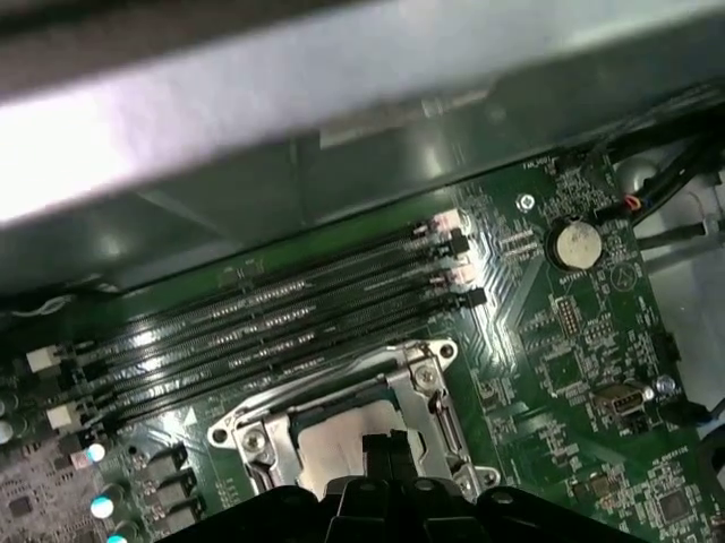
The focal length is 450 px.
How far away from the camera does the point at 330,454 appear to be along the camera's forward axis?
0.553ft

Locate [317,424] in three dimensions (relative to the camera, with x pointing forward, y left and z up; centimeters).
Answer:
(16.8, 1.6, -5.6)

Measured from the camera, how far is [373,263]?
0.18 metres

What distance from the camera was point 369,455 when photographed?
13.5 centimetres

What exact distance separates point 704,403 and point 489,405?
0.371ft

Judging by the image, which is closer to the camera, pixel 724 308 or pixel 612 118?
pixel 612 118

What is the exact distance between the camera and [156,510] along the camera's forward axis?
0.17 meters

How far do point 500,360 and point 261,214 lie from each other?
119 mm

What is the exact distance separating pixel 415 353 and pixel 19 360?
5.79 inches

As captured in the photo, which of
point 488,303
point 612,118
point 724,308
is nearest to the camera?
point 612,118

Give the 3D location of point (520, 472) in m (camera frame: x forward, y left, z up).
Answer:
(0.185, -0.067, -0.082)

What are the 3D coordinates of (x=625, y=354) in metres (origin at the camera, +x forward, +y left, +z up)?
(0.192, -0.114, -0.034)

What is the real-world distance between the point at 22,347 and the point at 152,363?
0.154ft

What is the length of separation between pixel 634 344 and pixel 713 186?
0.299 ft

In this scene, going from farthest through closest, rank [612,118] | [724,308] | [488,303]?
[724,308] → [488,303] → [612,118]

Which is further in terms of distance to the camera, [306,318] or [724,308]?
[724,308]

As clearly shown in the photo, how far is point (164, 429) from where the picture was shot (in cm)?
16.9

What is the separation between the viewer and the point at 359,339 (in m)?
0.18

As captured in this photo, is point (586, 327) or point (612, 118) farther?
point (586, 327)

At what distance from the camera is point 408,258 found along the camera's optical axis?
178mm

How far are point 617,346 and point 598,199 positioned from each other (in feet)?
0.21

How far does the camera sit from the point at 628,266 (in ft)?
0.63

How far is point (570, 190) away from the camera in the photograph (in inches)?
7.47
